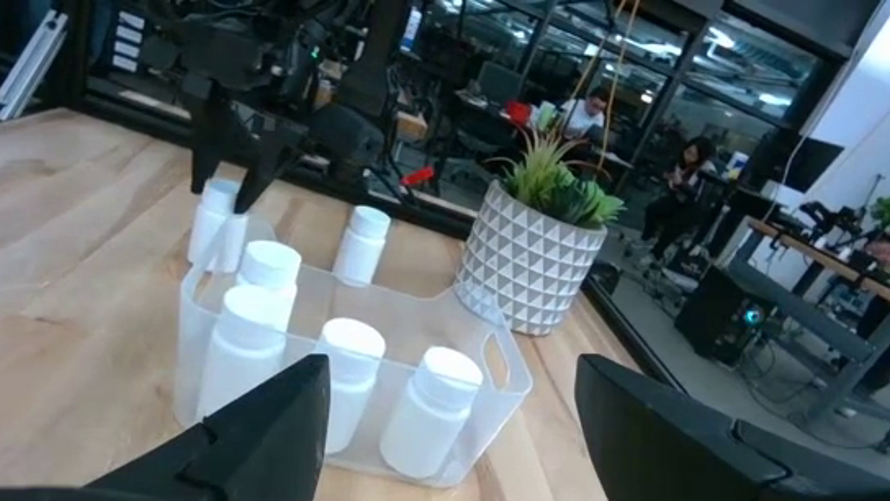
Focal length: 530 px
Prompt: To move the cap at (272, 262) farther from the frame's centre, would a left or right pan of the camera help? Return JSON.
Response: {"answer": "right"}

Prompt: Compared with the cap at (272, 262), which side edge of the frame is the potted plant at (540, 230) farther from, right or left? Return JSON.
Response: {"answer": "left"}

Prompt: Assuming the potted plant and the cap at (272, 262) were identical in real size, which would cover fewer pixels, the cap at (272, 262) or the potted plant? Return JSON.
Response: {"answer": "the potted plant"}

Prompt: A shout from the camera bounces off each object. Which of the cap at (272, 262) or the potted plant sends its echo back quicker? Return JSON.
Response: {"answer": "the cap"}

